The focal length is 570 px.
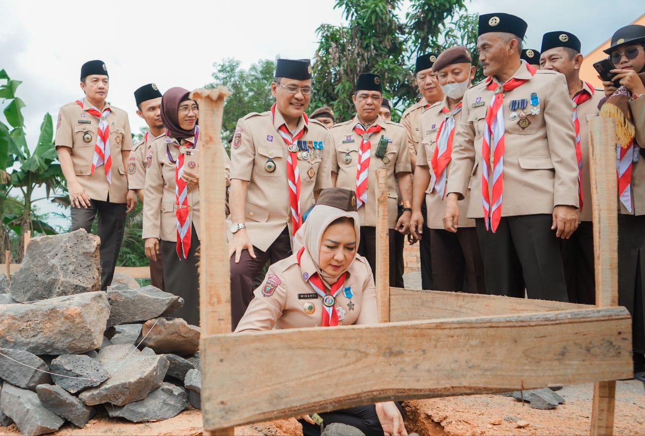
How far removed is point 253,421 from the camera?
5.65ft

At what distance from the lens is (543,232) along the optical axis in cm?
320

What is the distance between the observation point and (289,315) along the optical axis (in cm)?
279

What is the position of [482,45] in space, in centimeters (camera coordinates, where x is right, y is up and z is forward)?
(96, 103, 341)

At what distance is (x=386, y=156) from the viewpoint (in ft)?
15.0

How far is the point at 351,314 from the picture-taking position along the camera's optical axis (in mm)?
2871

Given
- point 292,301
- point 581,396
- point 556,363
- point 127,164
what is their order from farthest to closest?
point 127,164, point 581,396, point 292,301, point 556,363

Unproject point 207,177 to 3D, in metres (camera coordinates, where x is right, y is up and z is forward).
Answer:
(-0.36, 0.12, 1.77)

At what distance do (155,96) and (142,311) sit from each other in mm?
2747

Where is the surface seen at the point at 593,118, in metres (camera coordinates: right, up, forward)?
(1.05, 0.38, 2.21)

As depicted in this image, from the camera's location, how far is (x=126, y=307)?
3.66 metres

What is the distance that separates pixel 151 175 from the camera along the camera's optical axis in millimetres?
4602

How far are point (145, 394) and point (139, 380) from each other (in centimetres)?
13

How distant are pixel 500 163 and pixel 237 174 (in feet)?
5.30

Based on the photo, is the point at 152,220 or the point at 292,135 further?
the point at 152,220

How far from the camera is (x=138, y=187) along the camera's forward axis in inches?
200

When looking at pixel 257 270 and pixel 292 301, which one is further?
pixel 257 270

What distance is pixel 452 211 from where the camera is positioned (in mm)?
3584

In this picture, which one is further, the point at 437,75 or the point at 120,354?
the point at 437,75

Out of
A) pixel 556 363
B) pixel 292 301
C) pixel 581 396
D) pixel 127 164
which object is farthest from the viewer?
pixel 127 164

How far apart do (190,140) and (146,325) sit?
5.22ft

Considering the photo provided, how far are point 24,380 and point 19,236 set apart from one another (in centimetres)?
920

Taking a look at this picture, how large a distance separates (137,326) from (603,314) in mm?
2856
